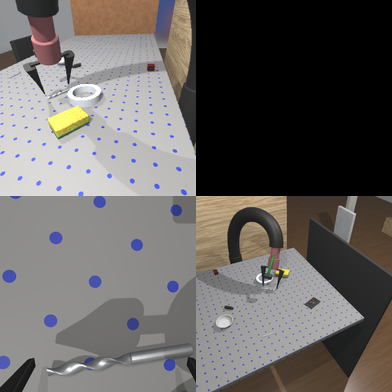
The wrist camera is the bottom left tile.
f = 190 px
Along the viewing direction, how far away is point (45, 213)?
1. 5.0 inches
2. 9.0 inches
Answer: 1.
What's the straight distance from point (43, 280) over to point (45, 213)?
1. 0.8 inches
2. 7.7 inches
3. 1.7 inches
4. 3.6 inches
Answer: 3.
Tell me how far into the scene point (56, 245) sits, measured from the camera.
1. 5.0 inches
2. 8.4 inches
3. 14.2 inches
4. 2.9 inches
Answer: 1.
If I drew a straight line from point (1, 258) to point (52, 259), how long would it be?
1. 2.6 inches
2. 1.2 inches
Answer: 2.
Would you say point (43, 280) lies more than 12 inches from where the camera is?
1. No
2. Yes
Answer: 1.
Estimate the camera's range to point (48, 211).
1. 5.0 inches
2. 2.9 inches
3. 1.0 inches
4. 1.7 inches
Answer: 1.
